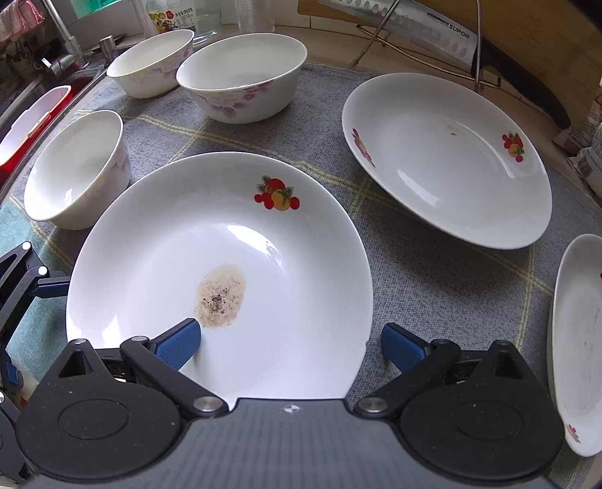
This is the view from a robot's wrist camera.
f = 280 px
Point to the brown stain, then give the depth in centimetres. (220, 297), 15.9 centimetres
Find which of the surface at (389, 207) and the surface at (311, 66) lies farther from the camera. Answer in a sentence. The surface at (311, 66) is further.
